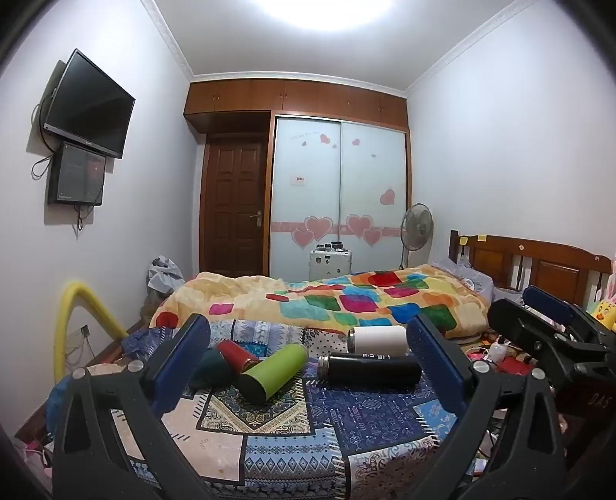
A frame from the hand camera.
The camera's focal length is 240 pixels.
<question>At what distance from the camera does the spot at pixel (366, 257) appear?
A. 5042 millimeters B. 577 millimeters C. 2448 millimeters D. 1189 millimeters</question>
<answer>C</answer>
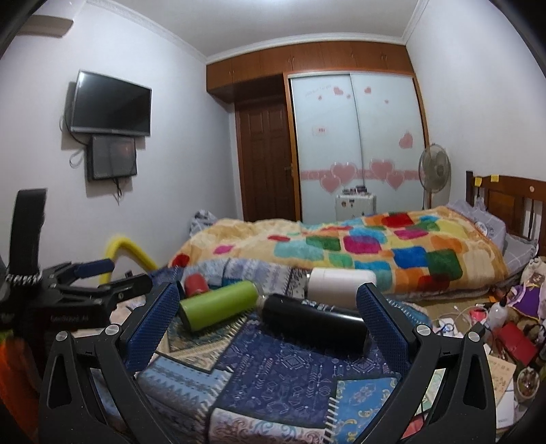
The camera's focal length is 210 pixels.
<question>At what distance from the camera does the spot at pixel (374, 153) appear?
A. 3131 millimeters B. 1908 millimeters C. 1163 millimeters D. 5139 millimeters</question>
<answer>B</answer>
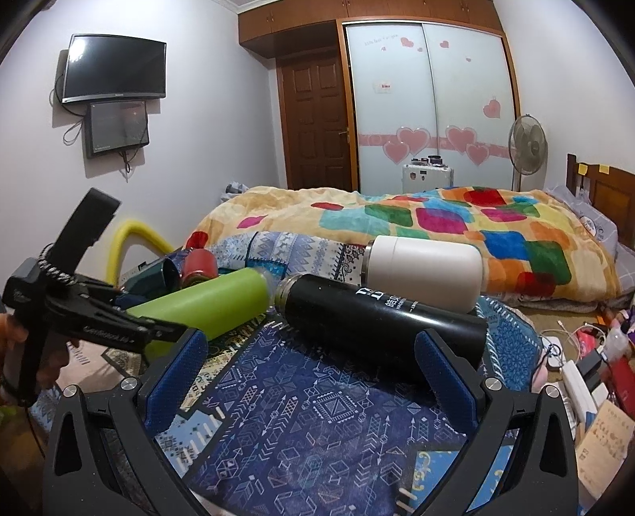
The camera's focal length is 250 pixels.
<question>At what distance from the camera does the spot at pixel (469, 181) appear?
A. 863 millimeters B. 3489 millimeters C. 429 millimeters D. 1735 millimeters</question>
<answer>D</answer>
